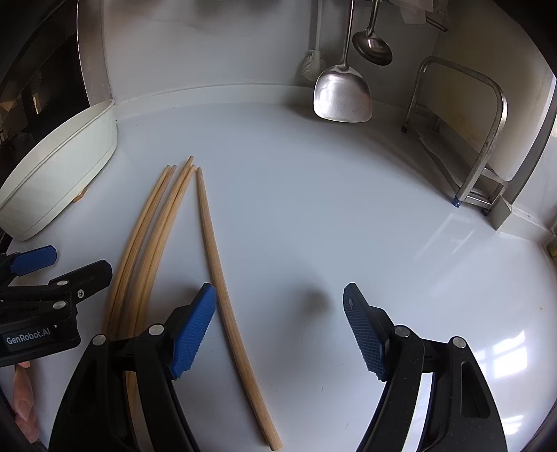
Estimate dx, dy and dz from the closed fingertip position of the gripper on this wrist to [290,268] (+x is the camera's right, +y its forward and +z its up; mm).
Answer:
(6, 14, 16)

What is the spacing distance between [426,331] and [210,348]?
0.469 ft

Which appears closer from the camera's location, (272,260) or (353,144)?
(272,260)

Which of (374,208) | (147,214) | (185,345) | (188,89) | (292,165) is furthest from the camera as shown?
(188,89)

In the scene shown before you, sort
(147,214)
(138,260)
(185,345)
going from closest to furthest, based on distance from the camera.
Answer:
(185,345), (138,260), (147,214)

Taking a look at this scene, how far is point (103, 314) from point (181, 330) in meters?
0.096

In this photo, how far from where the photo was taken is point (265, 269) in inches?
5.56

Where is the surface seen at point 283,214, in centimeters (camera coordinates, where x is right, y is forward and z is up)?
(0.4, 17.3, 1.9)

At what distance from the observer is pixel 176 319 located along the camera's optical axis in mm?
82

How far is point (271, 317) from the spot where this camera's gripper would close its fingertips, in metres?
0.015

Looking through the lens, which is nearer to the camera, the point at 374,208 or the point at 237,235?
the point at 237,235

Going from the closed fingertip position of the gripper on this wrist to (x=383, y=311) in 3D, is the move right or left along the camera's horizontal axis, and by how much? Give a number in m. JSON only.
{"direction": "right", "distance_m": 0.047}

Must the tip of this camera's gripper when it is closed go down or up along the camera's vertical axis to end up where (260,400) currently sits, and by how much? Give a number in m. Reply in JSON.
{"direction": "down", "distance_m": 0.051}

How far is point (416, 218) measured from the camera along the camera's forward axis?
17.9cm

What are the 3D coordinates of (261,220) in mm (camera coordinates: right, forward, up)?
(-14, 168, 13)

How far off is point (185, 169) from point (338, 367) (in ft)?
0.707

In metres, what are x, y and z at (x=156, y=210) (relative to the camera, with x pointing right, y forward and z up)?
(-0.110, 0.170, 0.024)

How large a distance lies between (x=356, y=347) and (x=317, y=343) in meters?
0.024

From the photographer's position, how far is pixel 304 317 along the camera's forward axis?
4.82 inches

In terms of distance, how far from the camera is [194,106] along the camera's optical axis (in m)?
0.352

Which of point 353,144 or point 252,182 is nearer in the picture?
point 252,182

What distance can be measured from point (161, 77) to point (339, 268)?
1.608 feet

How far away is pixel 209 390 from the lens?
0.092 meters

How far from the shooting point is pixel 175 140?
0.255 m

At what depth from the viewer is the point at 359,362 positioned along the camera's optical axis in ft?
0.343

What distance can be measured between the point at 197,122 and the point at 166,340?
0.333 m

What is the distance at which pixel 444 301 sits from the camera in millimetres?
126
